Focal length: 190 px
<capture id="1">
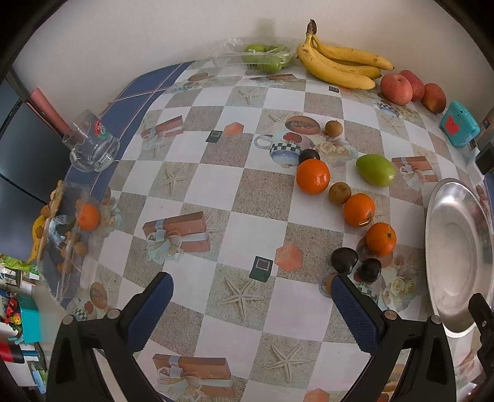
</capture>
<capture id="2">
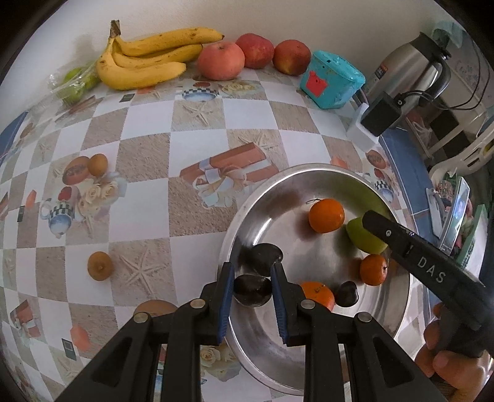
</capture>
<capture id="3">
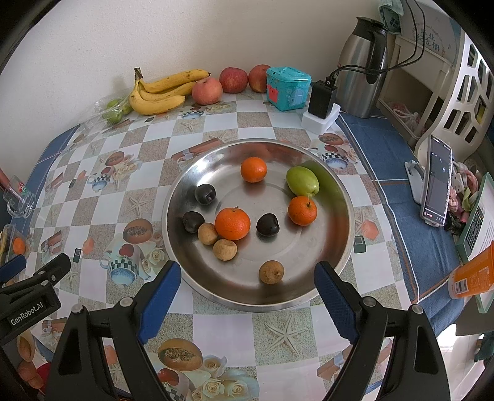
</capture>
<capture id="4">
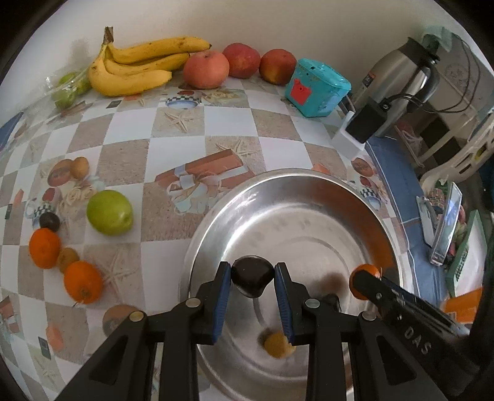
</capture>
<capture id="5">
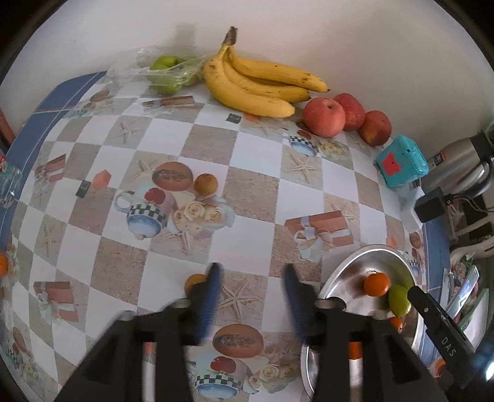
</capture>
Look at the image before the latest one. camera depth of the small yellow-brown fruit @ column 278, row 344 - 0.127 meters
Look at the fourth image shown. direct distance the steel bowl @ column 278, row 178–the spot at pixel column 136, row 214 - 0.138 meters
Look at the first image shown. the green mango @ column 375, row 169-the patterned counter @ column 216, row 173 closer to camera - the green mango
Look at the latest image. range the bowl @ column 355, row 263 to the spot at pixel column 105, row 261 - 0.294 meters
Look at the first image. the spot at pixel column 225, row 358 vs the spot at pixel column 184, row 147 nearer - the spot at pixel column 225, row 358
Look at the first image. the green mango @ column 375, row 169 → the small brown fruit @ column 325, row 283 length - 0.144 meters
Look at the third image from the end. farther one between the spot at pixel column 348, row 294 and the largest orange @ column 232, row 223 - the largest orange @ column 232, row 223
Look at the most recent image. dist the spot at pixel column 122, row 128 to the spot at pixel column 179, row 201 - 0.164 meters
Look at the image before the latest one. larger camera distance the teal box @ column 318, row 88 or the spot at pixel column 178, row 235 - the teal box @ column 318, row 88
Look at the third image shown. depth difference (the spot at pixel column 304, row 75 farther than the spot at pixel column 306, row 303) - 0.115 meters
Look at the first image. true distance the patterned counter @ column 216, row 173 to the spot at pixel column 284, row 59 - 0.280 meters
